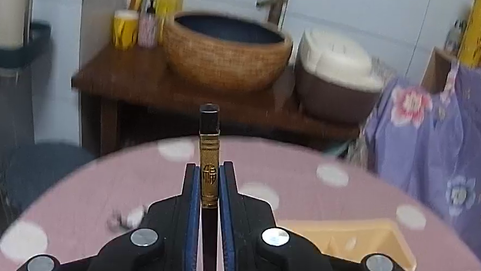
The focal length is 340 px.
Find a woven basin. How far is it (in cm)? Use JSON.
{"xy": [224, 47], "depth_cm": 81.2}
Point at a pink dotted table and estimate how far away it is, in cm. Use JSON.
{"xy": [100, 213], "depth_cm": 44.5}
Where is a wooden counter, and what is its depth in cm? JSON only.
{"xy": [126, 76], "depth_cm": 89.1}
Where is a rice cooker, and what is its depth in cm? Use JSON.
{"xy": [335, 71], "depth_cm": 76.5}
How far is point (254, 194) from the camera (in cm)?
54.7
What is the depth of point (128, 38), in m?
1.08
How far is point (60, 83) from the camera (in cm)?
91.5
